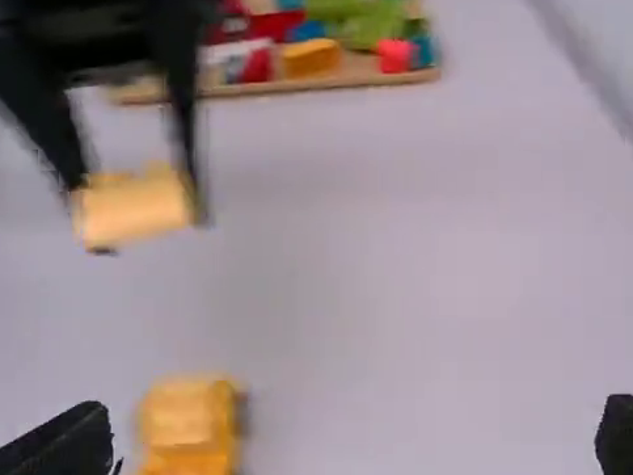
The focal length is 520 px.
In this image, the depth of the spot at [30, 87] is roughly 0.170 meters.
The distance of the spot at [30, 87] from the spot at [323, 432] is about 0.251 meters.
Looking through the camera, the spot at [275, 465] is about 0.317 meters away.
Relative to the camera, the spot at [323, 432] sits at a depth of 0.327 meters.
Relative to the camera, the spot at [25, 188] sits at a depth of 0.488 meters.
